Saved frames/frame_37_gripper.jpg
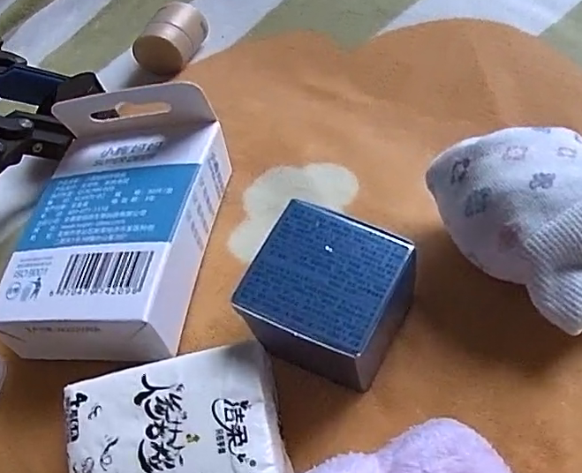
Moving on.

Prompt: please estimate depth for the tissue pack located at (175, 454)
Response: About 12.9 centimetres.

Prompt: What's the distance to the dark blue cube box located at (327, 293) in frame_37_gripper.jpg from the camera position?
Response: Its depth is about 13.2 centimetres.

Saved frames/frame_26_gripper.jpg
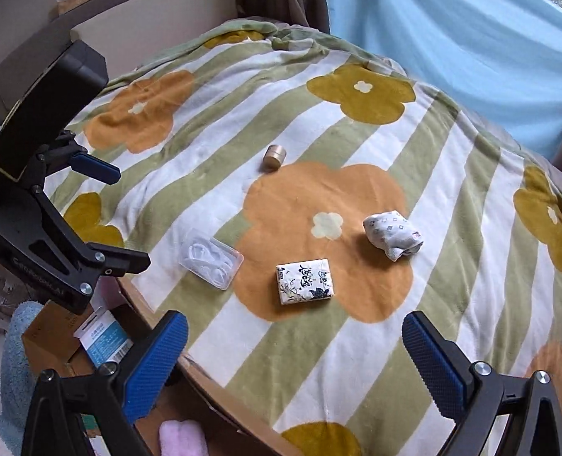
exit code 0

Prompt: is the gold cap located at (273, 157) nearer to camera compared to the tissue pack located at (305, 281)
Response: no

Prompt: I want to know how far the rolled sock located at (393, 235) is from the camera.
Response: The camera is 29.3 centimetres from the rolled sock located at (393, 235).

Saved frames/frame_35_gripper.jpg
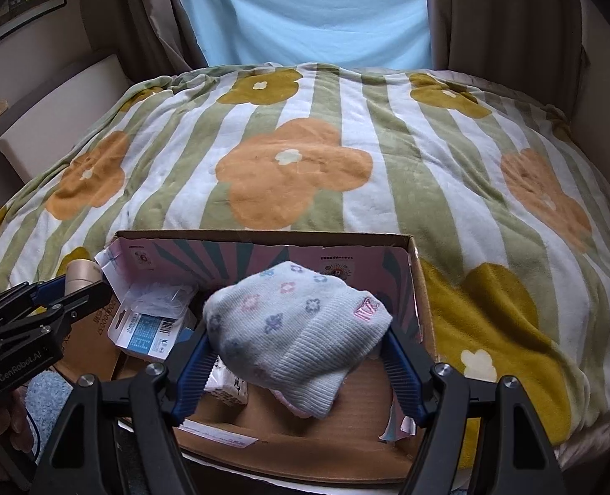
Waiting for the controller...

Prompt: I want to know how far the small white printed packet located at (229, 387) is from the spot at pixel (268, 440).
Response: Somewhere around 5.4 centimetres.

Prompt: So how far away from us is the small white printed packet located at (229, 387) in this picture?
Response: 16.8 centimetres, roughly.

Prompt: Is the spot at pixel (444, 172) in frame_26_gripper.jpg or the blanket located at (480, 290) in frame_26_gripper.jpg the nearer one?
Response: That's the blanket located at (480, 290) in frame_26_gripper.jpg.

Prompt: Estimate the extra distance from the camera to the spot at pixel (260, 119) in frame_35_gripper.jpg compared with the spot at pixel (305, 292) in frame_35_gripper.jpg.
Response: The spot at pixel (260, 119) in frame_35_gripper.jpg sits 40.6 centimetres further back.

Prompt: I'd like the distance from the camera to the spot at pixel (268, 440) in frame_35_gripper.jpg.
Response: 13.4 centimetres.

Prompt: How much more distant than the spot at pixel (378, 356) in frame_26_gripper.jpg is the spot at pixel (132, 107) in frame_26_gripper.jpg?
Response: Roughly 24.8 centimetres farther from the camera.

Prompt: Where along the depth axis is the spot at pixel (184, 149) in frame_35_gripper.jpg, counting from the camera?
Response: It's roughly 49.4 centimetres from the lens.

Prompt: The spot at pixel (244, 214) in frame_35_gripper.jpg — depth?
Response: The spot at pixel (244, 214) in frame_35_gripper.jpg sits about 35.5 centimetres away.

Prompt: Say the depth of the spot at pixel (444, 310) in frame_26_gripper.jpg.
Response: Estimated at 26.0 centimetres.

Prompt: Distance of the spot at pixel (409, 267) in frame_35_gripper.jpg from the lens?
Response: Somewhere near 17.5 centimetres.

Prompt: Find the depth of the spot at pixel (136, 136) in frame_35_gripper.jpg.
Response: Maybe 50.7 centimetres.

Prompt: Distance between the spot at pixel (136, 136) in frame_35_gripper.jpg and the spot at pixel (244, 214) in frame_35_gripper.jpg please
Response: Close to 45.1 centimetres.

